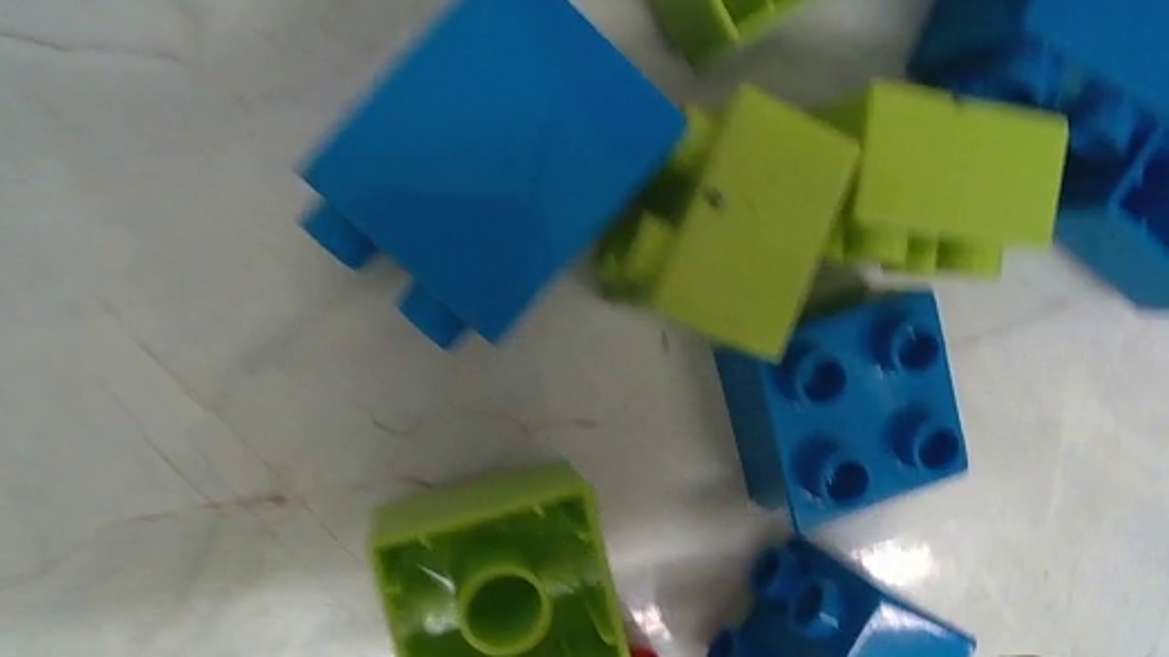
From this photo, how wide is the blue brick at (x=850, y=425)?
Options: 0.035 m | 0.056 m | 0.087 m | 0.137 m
0.035 m

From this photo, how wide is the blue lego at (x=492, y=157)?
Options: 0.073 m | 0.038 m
0.038 m

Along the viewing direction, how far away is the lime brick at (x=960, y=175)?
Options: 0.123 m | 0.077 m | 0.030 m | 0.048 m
0.123 m

